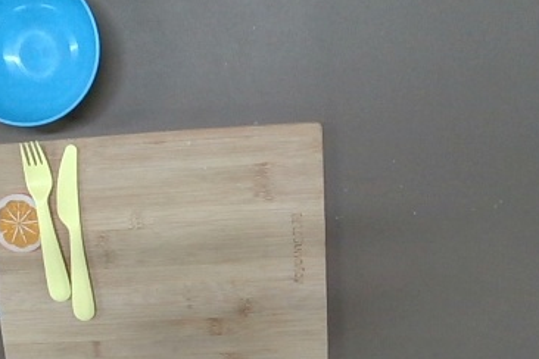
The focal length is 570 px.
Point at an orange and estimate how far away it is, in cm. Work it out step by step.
Location: (13, 214)
Opposite edges: (16, 194), (16, 250)
Span in the image = 250 - 194 = 56 px
True span ≈ 5.6 cm
Distance from the camera = focal length * true span / span in the image = 570 * 5.6 / 56 = 57.0 cm
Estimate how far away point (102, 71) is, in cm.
54.4
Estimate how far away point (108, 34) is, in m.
0.538
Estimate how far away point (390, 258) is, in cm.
55.8
